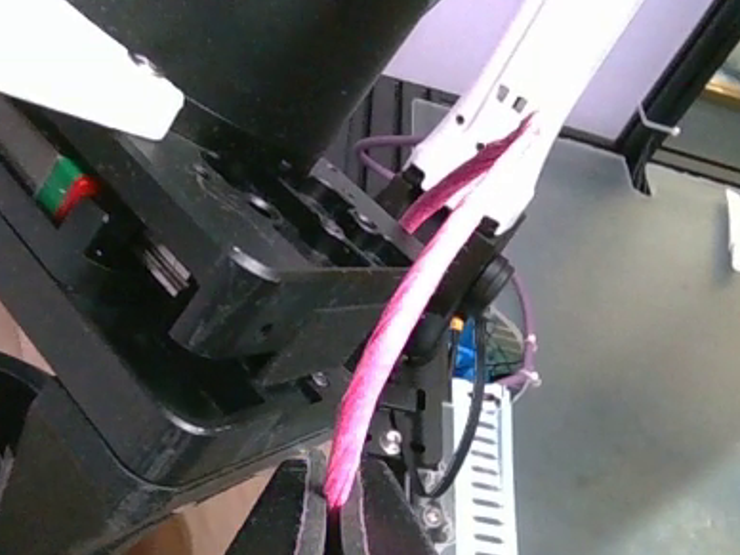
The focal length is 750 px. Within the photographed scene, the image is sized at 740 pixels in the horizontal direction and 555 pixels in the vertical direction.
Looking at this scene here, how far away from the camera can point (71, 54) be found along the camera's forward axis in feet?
0.274

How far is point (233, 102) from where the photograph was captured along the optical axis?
10.2 cm

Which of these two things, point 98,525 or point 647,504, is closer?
point 98,525

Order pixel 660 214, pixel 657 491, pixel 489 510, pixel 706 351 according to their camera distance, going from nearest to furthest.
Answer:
1. pixel 489 510
2. pixel 657 491
3. pixel 706 351
4. pixel 660 214

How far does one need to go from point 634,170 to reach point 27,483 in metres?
0.735

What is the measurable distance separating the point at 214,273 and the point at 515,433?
46.0 centimetres

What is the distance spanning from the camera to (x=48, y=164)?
9.2cm

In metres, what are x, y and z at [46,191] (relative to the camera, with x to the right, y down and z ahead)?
(-0.041, -0.011, 0.092)

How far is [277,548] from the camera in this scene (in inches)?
2.66

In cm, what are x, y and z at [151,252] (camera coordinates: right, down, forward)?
(-2.8, -0.3, 9.4)

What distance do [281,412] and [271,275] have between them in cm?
2.9

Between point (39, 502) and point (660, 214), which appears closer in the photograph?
point (39, 502)

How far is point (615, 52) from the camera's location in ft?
2.281

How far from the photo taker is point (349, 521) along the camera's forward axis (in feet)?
0.244

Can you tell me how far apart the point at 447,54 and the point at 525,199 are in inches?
14.45

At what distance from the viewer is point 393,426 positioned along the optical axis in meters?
0.478

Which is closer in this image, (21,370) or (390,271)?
(390,271)

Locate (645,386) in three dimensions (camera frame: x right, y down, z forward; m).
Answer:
(0.207, 0.081, 0.580)

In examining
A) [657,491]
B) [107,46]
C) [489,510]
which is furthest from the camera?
[657,491]

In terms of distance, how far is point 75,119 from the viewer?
0.091 meters

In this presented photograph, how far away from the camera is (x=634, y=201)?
0.727 m

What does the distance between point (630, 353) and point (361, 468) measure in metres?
0.550
